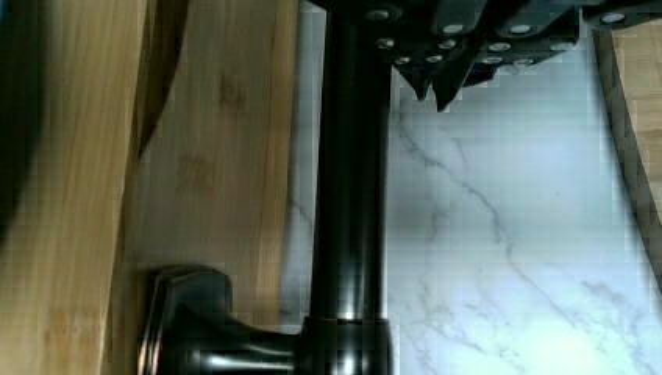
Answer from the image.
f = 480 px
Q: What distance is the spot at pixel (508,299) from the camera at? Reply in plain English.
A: The camera is separated from the spot at pixel (508,299) by 19.0cm.
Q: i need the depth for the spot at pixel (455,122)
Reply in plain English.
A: The spot at pixel (455,122) sits 20.8cm from the camera.
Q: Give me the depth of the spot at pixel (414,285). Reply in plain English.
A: Along the camera's viewing axis, the spot at pixel (414,285) is 19.8cm out.
